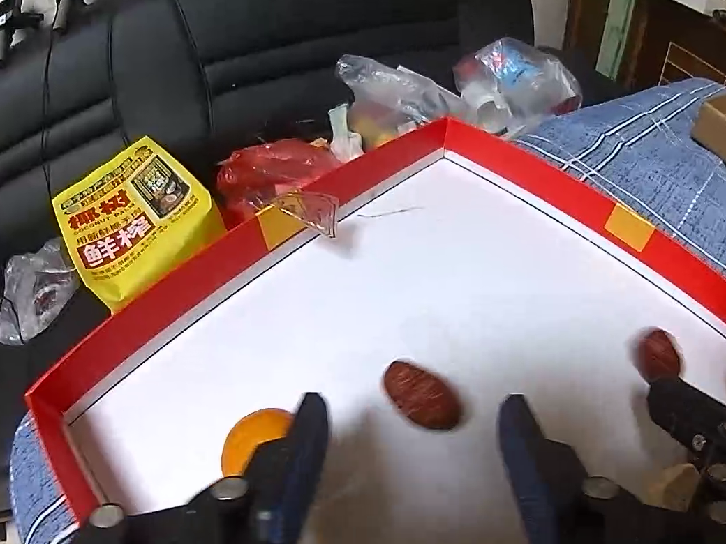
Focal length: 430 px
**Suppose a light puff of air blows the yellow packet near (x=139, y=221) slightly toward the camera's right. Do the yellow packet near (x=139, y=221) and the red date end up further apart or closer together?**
closer together

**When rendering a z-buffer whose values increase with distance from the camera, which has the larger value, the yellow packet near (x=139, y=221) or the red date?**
the yellow packet

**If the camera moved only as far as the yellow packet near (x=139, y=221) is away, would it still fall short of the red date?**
no

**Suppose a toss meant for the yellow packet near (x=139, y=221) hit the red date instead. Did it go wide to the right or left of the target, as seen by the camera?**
right

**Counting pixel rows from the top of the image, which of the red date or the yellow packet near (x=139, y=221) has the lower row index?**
the yellow packet

